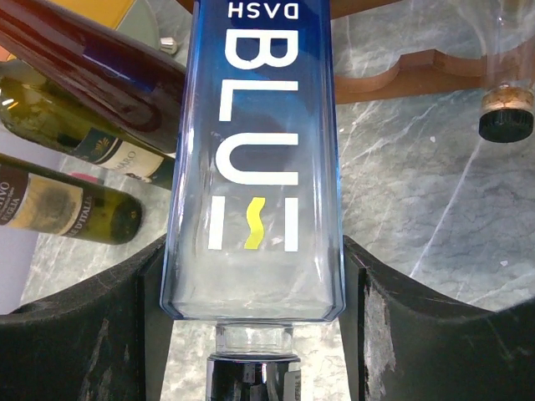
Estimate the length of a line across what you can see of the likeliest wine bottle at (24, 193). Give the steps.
Physical size: about 6.9 cm
Edges: (18, 227), (31, 163)
Apparent size = sqrt((31 - 18)^2 + (227 - 163)^2) = 65 px
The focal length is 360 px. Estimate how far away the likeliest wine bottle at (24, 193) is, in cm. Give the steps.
Depth = focal length * physical size / apparent size = 360 * 6.9 / 65 = 38.2 cm
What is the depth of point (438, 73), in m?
0.274
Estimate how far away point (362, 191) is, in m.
0.316
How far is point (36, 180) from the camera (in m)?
0.380
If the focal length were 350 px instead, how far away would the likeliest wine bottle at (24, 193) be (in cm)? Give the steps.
Depth = focal length * physical size / apparent size = 350 * 6.9 / 65 = 37.2 cm
